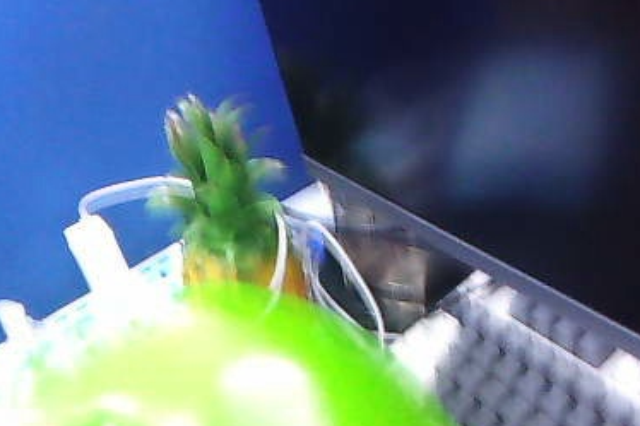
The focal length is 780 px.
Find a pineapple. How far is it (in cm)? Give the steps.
Location: (228, 218)
Edge pixels: (214, 279), (221, 104)
Size in the image = √((221 - 214)² + (279 - 104)²) = 175 px
Real size ≈ 12.9 cm
Distance from the camera = focal length × real size / size in the image = 780 × 12.9 / 175 = 57.5 cm
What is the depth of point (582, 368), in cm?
49.7
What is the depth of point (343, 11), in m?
0.393
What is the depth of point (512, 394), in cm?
50.4
